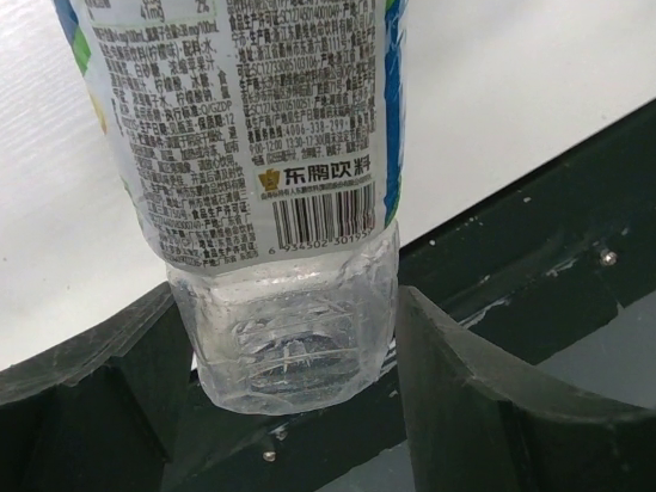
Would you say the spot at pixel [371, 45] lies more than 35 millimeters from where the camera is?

yes

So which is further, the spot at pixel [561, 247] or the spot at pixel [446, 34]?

The spot at pixel [561, 247] is further.

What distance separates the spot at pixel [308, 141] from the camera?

Maybe 93 millimeters.

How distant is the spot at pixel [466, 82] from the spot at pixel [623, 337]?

Estimated: 228 millimeters.

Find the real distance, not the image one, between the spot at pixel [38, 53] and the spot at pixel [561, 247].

Straight line: 285 millimeters.

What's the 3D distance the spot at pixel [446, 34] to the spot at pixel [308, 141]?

Somewhere around 169 millimeters.

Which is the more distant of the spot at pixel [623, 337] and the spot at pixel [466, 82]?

The spot at pixel [623, 337].

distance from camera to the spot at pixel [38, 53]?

That's 195 millimeters.

